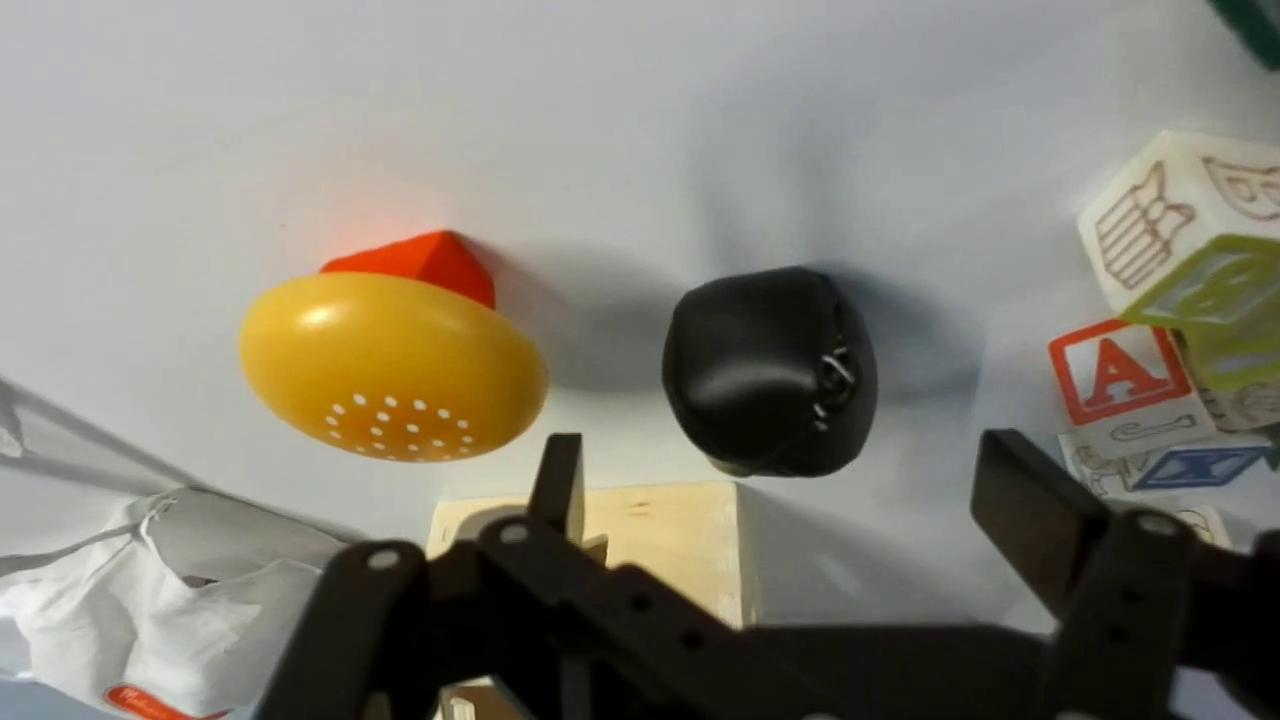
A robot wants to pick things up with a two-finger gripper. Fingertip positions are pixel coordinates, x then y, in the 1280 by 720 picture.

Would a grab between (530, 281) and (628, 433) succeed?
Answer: No

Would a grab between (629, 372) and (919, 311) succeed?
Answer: Yes

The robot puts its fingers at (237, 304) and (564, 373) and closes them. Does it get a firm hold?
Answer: Yes

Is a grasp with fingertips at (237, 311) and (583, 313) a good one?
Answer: Yes

